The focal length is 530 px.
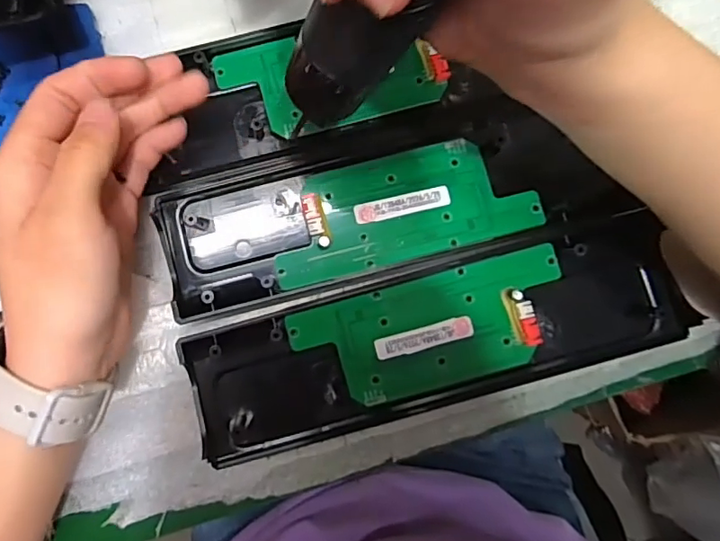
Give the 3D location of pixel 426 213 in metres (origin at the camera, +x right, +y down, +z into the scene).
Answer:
(0.033, -0.031, 0.280)

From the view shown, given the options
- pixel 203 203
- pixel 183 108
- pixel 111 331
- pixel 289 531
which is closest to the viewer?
pixel 111 331

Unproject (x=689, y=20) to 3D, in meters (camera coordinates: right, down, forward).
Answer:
(0.175, -0.137, 0.306)

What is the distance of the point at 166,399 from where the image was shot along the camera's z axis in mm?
268

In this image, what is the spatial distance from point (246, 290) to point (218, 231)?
0.035m

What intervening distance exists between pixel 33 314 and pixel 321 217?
140 mm

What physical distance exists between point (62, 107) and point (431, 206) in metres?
0.181

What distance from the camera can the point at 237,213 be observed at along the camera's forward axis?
274 millimetres

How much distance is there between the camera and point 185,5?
0.892 ft

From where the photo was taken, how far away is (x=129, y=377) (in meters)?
0.263

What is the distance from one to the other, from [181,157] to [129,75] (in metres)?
0.071

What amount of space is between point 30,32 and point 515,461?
1.483 ft

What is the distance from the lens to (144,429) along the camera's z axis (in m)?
0.265

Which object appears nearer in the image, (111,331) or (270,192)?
(111,331)

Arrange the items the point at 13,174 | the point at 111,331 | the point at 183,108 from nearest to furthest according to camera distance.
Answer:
the point at 13,174, the point at 111,331, the point at 183,108

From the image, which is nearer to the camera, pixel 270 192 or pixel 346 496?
pixel 270 192

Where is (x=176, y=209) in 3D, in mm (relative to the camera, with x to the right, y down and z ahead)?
(-97, -32, 267)

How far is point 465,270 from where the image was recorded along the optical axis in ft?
0.919

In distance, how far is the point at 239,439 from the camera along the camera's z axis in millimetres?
269

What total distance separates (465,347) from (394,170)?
9.6cm

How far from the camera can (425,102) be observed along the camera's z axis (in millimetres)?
286

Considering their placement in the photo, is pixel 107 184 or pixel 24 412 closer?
pixel 24 412

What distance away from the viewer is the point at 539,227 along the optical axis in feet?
0.942
